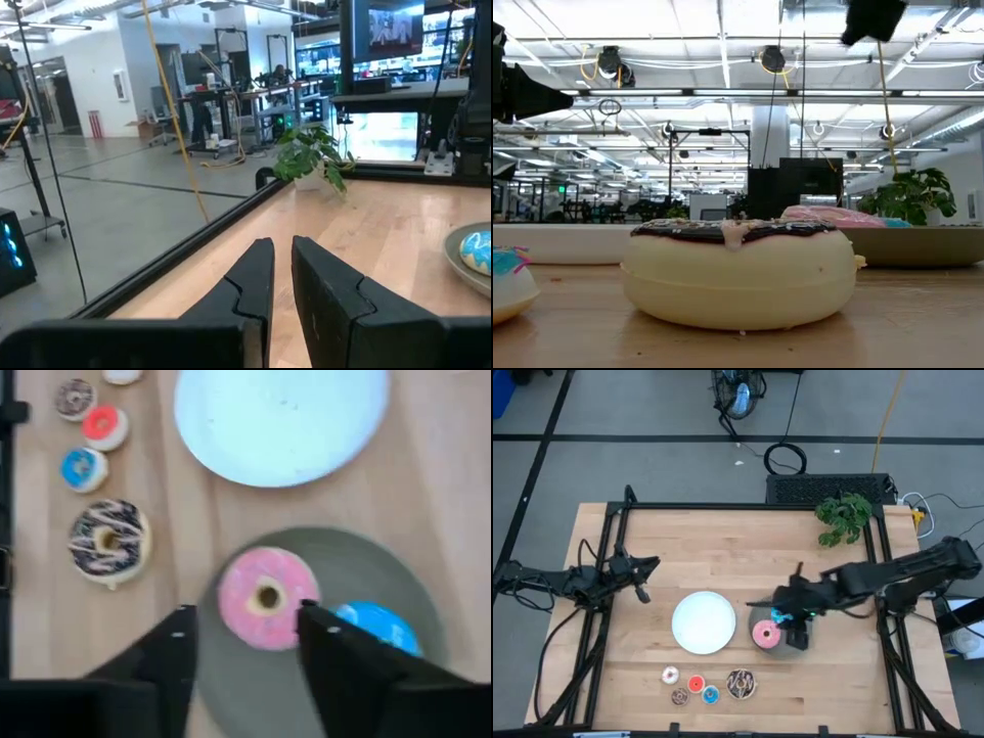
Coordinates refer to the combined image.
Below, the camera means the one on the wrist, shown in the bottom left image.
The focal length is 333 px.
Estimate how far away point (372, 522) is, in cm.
29.1
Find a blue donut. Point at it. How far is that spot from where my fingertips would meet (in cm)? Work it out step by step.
Where the fingertips would meet: at (247, 611), depth ≈ 10.9 cm
Blue donut: at (377, 626), depth ≈ 24.8 cm
Ahead = object depth − fingertip depth = 24.8 − 10.9 = 13.9 cm
Right of the fingertips ≈ 11.1 cm
Down from the fingertips ≈ 3.5 cm
Straight-line distance = √(ahead² + right² + down²) = √(13.9² + 11.1² + 3.5²) = 18.1 cm
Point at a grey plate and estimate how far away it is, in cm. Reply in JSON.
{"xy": [347, 569], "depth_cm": 28.0}
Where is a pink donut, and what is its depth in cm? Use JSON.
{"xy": [267, 597], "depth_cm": 27.1}
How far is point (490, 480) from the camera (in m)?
0.279
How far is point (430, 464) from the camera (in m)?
0.291
